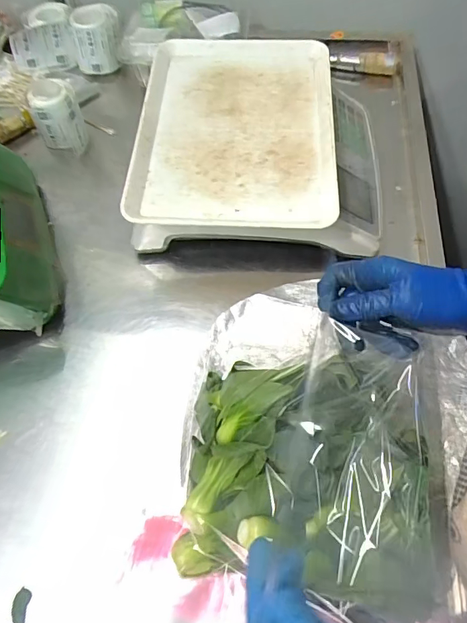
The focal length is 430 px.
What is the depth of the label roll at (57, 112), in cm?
55.7
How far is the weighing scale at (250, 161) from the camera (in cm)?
48.8
